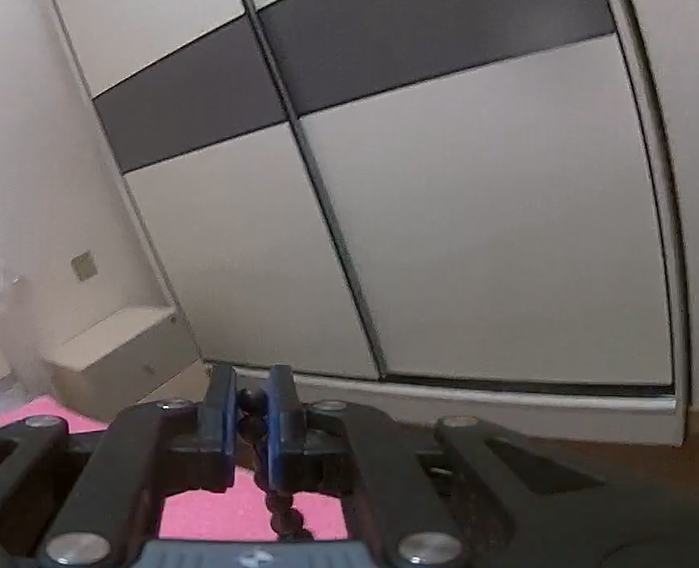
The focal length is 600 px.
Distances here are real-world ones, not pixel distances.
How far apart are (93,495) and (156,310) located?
202.7 cm

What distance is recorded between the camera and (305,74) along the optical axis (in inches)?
57.33

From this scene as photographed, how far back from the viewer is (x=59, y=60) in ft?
6.313

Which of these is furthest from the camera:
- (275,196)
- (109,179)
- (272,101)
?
(109,179)

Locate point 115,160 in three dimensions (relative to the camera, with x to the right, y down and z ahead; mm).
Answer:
(-865, -455, 2077)

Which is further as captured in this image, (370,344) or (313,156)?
(370,344)

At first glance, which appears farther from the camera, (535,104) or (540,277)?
(540,277)

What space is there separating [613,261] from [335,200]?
2.444 feet

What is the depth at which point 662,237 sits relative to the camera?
1.150m

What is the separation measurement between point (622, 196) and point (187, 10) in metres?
1.264

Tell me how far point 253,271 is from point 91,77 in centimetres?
93.5

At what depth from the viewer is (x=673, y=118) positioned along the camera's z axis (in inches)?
40.11

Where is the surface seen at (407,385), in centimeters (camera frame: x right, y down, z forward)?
(17.5, 30.1, 176.6)

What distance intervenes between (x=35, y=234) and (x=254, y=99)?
0.932m

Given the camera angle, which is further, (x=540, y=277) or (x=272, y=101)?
(x=272, y=101)

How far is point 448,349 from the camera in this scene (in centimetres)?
163.5

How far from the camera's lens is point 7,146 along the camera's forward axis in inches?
69.68

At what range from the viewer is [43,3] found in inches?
73.44

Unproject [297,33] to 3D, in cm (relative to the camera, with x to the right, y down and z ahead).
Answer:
(-11.9, -62.4, 140.6)

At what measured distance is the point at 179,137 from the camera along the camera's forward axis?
5.959ft

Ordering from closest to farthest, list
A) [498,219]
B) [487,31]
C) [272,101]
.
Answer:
[487,31] < [498,219] < [272,101]

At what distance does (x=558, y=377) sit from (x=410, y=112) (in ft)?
2.505

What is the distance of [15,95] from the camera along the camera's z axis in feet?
5.880
